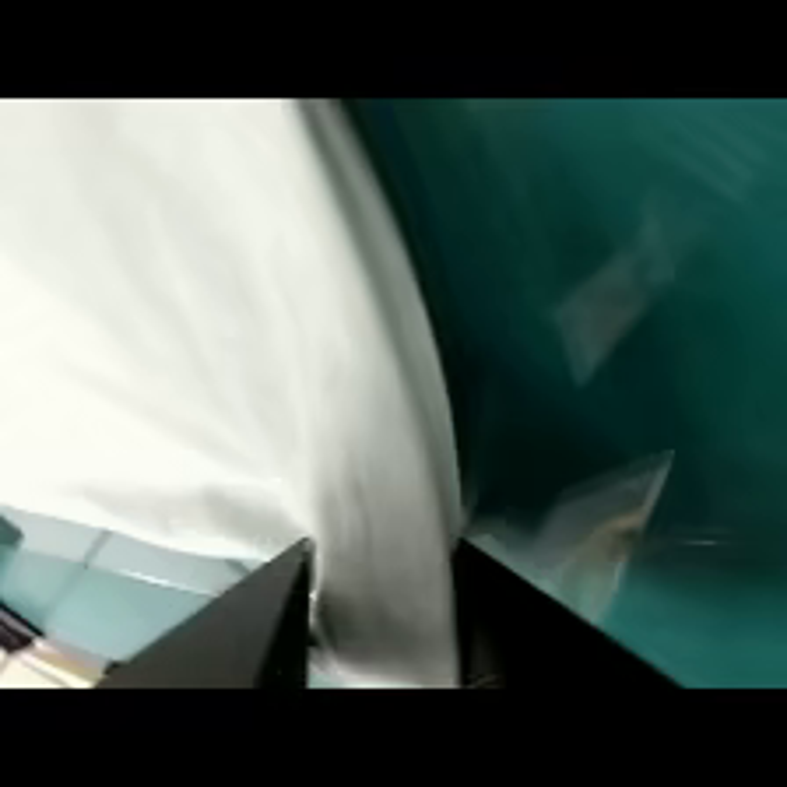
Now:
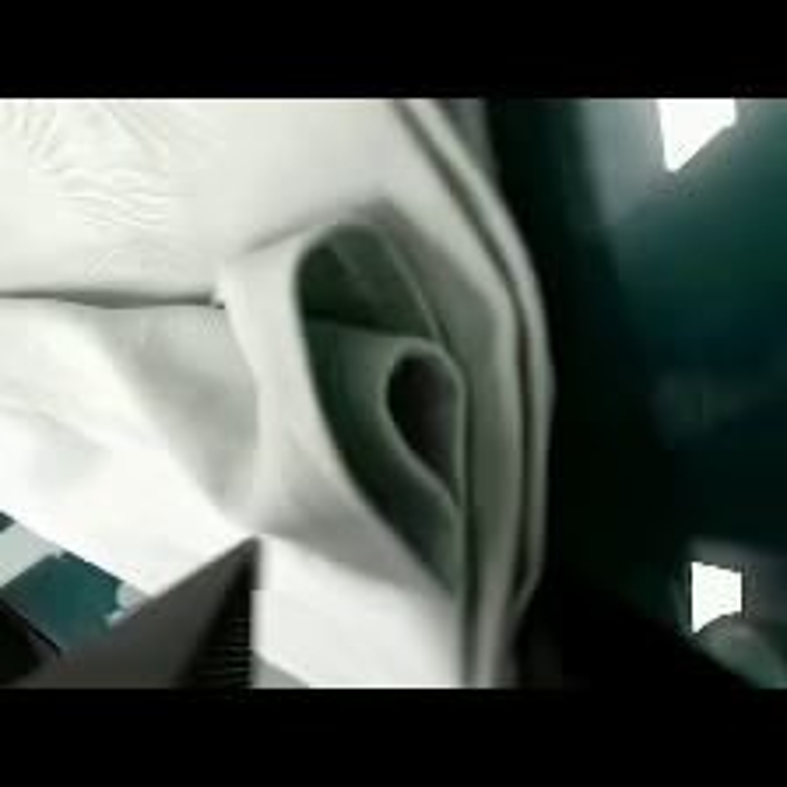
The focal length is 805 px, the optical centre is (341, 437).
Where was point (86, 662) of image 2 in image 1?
on the gripper
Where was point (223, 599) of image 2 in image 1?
on the gripper
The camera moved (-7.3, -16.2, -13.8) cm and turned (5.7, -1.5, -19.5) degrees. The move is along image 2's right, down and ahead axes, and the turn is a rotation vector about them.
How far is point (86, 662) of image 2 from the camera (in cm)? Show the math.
Same point in image 1: it moves with the camera, so can't triangulate
Estimated depth ≈ 11.2 cm
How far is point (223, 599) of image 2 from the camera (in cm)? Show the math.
Same point in image 1: it moves with the camera, so can't triangulate
Estimated depth ≈ 13.9 cm
